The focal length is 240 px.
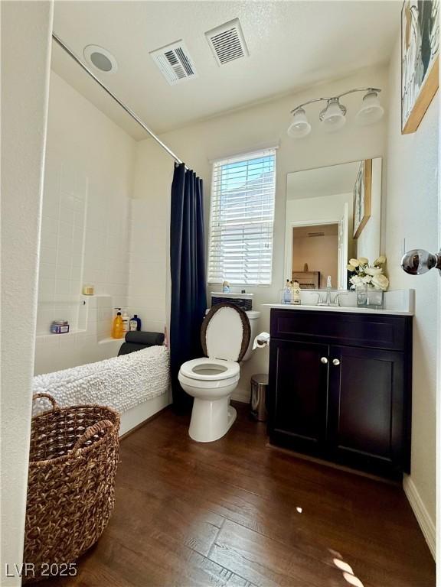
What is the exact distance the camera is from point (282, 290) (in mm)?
2090

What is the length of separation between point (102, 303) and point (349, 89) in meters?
2.81

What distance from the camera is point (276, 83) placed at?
80.0 inches

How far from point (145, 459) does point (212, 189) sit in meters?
2.29

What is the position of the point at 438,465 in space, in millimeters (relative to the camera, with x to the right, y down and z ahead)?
(429, 338, 481)

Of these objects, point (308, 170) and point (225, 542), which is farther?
point (308, 170)

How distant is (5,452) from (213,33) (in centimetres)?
240

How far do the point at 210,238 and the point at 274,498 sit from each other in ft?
6.68

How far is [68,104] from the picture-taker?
6.98 feet

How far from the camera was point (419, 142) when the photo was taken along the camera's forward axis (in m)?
1.23

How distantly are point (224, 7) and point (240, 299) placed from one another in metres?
1.95

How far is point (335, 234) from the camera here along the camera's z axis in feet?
6.40

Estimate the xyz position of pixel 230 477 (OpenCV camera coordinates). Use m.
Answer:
(0.05, 0.98, 1.29)

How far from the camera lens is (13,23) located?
0.48m

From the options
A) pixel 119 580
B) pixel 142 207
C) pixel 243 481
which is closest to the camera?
pixel 119 580

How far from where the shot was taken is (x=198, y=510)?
108cm

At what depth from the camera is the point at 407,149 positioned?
4.56 ft

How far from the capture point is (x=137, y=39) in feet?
5.61

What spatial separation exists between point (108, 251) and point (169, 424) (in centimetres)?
173

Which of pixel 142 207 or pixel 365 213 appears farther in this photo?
pixel 142 207

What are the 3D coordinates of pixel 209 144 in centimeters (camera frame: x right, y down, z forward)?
(-11, -150, 247)

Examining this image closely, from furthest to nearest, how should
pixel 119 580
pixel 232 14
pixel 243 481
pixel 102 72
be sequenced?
pixel 102 72 > pixel 232 14 > pixel 243 481 > pixel 119 580

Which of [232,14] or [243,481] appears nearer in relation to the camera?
[243,481]
